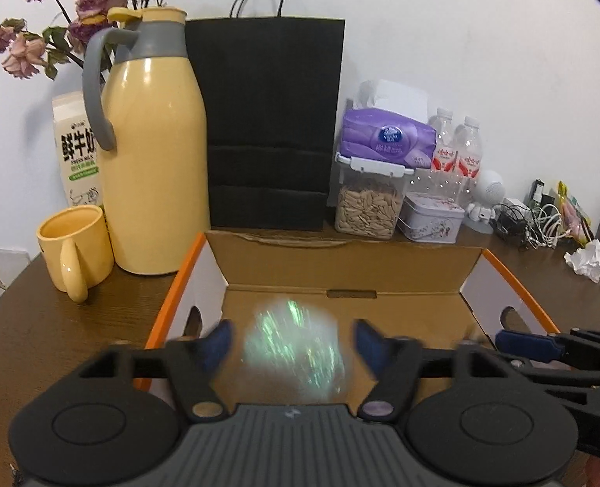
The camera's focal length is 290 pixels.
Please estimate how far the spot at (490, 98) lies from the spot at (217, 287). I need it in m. 0.624 metres
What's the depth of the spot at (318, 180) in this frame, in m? 0.424 metres
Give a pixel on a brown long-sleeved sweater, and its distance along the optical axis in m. I don't see a brown long-sleeved sweater.
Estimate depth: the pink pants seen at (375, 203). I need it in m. The camera can't see the pink pants from here.
